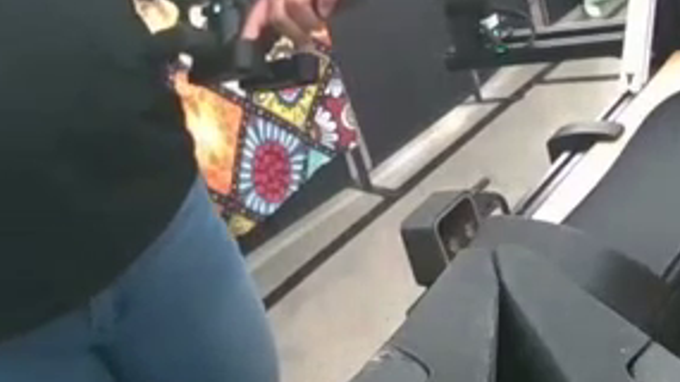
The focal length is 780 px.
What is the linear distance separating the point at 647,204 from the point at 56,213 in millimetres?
441

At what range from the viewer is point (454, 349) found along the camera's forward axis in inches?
2.87

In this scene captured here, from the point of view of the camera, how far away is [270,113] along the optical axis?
8.956ft

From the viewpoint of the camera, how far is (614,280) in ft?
0.98

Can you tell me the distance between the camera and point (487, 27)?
3.024 feet

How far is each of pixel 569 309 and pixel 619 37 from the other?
79.4 centimetres

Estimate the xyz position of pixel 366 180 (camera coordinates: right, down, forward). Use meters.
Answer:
(0.117, -0.046, 3.175)

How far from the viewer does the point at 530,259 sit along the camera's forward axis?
0.10 m

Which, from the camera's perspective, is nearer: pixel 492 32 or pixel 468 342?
pixel 468 342

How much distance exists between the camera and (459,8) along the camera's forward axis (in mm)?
919

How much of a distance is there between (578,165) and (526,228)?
0.28 meters

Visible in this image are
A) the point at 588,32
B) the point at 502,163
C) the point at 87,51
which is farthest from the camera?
the point at 502,163

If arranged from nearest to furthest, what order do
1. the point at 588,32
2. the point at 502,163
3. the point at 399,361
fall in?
the point at 399,361, the point at 588,32, the point at 502,163

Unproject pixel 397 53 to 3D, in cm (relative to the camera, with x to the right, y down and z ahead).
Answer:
(24.4, -56.9, 317.1)

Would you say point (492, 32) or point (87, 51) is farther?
point (492, 32)

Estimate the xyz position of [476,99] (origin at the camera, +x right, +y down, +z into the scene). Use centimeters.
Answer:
(64.4, -43.0, 355.9)

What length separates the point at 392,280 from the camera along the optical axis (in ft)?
8.00

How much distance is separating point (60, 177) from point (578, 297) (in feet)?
1.87

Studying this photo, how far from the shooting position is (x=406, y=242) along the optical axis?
46.5 centimetres

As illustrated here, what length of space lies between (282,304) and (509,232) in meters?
2.26

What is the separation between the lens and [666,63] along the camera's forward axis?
28.65 inches

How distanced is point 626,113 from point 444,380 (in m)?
0.64
